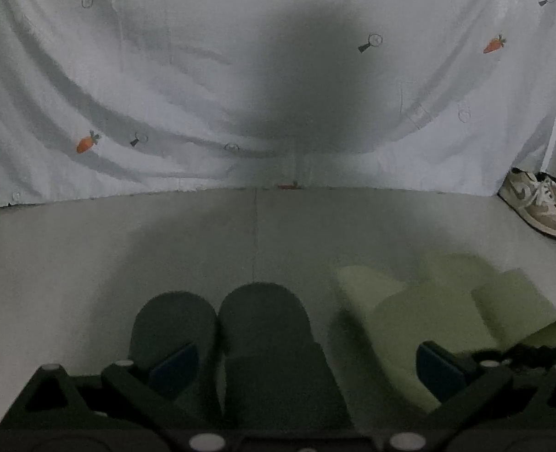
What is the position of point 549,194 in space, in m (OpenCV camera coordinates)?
(0.631, -0.091, 0.625)

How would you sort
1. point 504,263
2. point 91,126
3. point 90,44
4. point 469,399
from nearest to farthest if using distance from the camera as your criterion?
1. point 469,399
2. point 504,263
3. point 90,44
4. point 91,126

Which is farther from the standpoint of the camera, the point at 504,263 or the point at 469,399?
the point at 504,263

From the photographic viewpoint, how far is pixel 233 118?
0.680 m

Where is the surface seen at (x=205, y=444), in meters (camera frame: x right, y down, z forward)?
(-0.015, 0.041, 0.055)

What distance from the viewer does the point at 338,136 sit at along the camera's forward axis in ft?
2.355

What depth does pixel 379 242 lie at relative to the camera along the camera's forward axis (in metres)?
0.506

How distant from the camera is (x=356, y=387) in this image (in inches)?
11.69

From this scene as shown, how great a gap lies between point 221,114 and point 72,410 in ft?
2.197

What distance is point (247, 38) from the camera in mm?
591

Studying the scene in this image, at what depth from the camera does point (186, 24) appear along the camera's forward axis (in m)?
0.563

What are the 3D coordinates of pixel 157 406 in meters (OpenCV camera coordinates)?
(-0.030, 0.042, 0.070)

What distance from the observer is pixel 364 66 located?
63.5 cm

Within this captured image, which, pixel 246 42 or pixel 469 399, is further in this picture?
pixel 246 42

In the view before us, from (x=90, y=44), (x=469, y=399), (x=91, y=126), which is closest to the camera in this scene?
(x=469, y=399)

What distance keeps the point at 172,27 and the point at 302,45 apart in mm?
254

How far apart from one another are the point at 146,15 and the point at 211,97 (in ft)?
0.738

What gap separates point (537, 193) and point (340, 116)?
0.490m

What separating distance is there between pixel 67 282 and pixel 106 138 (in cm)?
36.7

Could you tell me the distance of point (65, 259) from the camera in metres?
0.477

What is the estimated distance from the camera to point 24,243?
20.46 inches

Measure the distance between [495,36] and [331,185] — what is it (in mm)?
538
